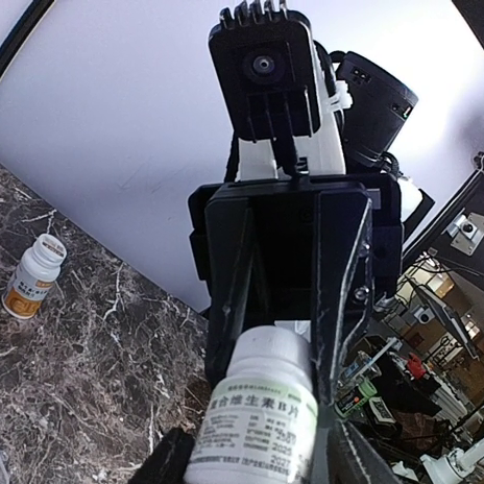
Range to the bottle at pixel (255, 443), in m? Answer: 0.073 metres from the camera.
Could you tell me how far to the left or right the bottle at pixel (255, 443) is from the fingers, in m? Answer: Roughly 0.002 metres left for the bottle at pixel (255, 443).
